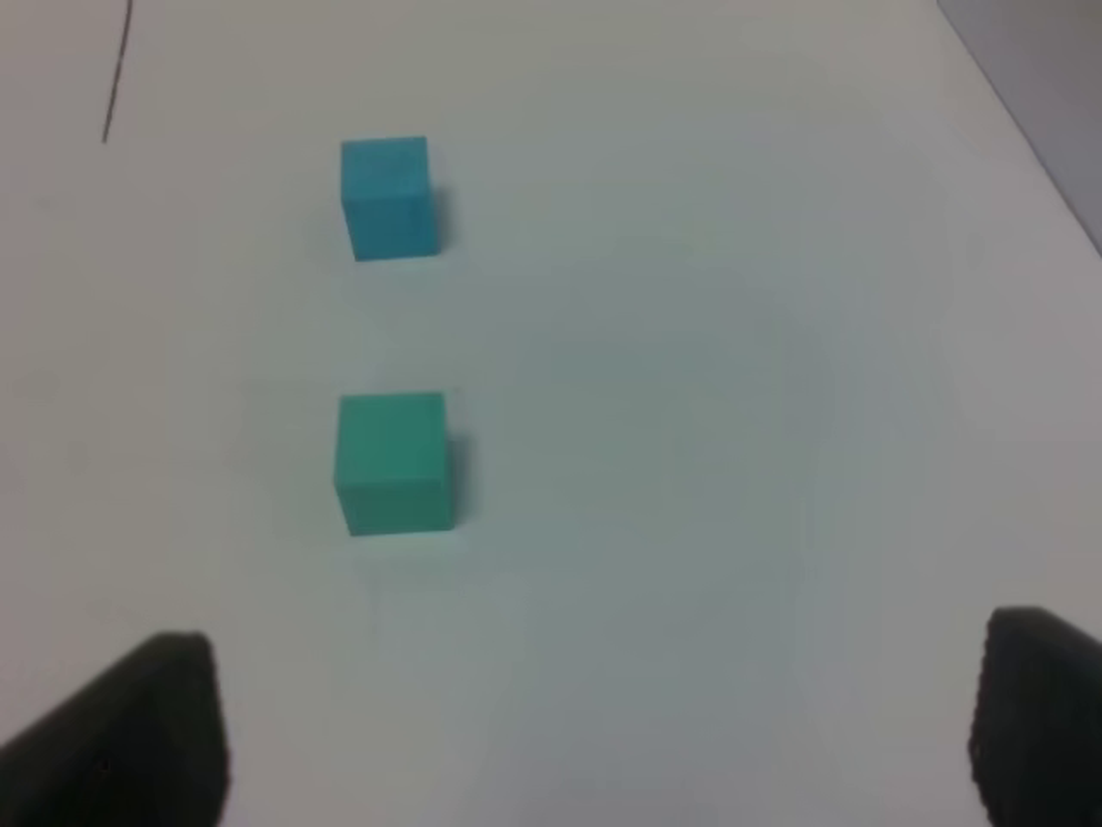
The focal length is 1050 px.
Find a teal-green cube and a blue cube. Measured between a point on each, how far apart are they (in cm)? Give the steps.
Teal-green cube: at (393, 462), depth ≈ 38.3 cm
Blue cube: at (388, 197), depth ≈ 47.3 cm
Difference in the image plane ≈ 11.6 cm
Depth difference = 47.3 - 38.3 = 9.0 cm
Straight-line distance = √(difference in the image plane² + depth difference²) = √(11.6² + 9.0²) = 14.7 cm
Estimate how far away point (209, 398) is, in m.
0.454
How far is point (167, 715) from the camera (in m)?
0.105
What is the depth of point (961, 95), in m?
0.604
